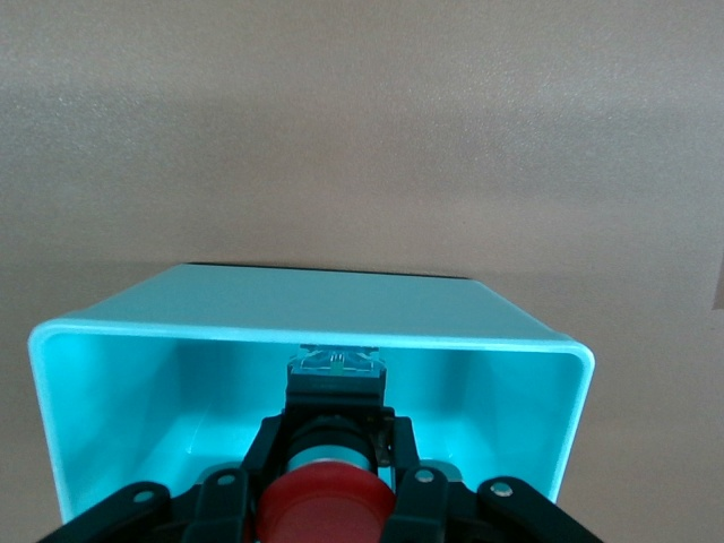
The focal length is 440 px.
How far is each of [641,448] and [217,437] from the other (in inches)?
8.44

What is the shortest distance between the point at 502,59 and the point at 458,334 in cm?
10.4

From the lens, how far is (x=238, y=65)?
0.155 metres

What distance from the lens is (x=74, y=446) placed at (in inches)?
4.83

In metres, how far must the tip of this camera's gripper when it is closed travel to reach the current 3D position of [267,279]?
0.067

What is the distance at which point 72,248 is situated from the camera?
17.4cm

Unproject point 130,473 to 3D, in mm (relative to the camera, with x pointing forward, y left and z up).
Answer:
(160, 86, -72)

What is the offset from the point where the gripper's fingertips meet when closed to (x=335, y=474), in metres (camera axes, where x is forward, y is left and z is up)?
(-0.053, -0.003, 0.012)

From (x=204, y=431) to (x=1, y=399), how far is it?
0.291 ft

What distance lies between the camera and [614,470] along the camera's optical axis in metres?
0.227

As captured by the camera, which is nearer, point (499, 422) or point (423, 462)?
point (499, 422)

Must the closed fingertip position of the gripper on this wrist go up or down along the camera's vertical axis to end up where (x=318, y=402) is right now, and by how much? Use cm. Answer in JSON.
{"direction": "up", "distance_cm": 2.1}

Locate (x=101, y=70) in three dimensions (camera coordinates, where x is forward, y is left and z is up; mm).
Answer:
(154, 93, 73)

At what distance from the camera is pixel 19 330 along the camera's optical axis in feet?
0.604

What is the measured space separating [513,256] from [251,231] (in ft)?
0.356

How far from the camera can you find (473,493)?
0.115 meters

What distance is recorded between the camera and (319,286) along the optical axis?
0.533ft

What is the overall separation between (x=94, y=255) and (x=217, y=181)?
60 mm

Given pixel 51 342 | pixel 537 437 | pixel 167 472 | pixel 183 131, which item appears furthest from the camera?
pixel 167 472

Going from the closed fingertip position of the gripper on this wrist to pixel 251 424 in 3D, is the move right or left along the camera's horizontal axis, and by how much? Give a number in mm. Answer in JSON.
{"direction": "left", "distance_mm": 44}

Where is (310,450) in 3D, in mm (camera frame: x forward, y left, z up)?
(124, 16, -50)

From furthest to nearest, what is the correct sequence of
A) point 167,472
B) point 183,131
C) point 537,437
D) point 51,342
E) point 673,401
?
point 673,401
point 167,472
point 183,131
point 537,437
point 51,342

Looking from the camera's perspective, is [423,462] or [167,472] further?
[423,462]

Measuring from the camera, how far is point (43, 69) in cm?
15.2

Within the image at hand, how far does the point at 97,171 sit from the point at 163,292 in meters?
0.060

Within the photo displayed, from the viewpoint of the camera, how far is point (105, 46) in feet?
0.495

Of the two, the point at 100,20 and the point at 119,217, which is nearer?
the point at 100,20
